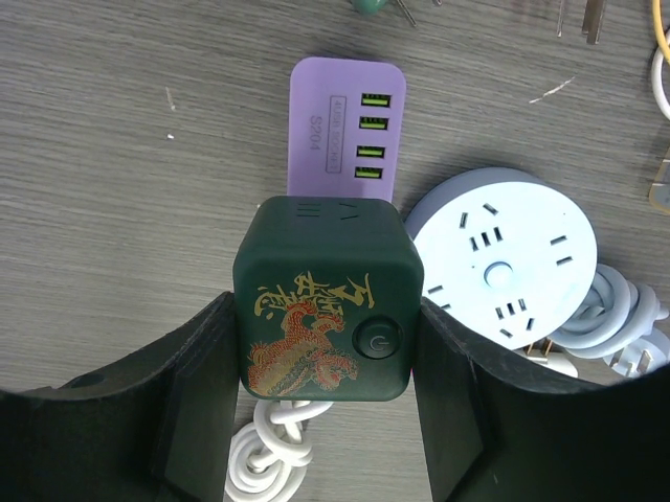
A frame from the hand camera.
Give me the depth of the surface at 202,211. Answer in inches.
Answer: Maybe 8.6 in.
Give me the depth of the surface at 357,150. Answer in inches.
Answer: Maybe 7.1 in.
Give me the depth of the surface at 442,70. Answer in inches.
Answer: Maybe 7.7 in.
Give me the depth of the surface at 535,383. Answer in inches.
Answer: Maybe 2.7 in.
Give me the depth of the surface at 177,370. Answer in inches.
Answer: Maybe 3.1 in.
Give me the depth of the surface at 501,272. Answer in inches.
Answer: Maybe 8.3 in.
